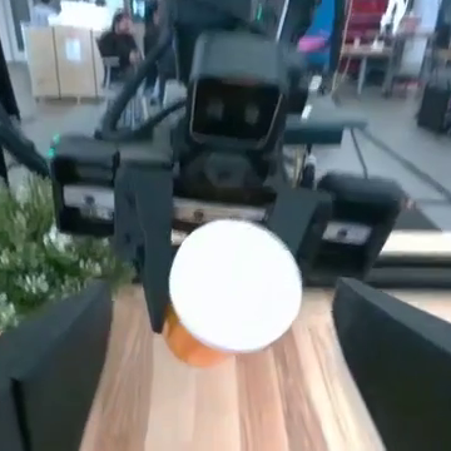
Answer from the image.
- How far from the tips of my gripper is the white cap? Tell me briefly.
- Distance is 2.8 cm.
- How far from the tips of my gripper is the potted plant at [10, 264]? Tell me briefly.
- Distance is 27.1 cm.
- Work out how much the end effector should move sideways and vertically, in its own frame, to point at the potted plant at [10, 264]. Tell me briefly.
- Go 15.6 cm left and 8.9 cm down.
